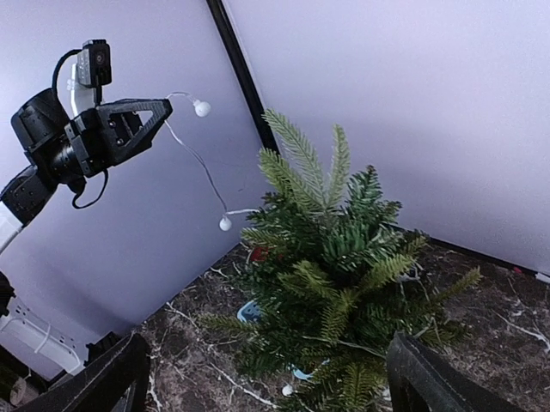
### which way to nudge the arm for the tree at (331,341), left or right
right

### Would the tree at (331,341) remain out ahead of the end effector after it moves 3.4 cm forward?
yes

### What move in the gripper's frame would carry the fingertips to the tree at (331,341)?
4.3 cm right, 7.5 cm down and 6.5 cm forward

